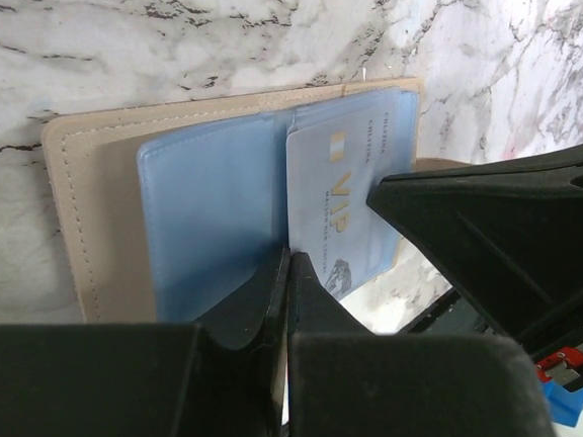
right shift needed to reach the top card seen at (348,187)? Write 1 for yes and 0 for no.
1
Check: the card holder seen at (90,217) lies to the left of the end effector? Write 1 for yes and 0 for no.
1
How much farther forward along the gripper's axis is the top card seen at (348,187) than the fingertips? Give it in inches.
1.2 inches.
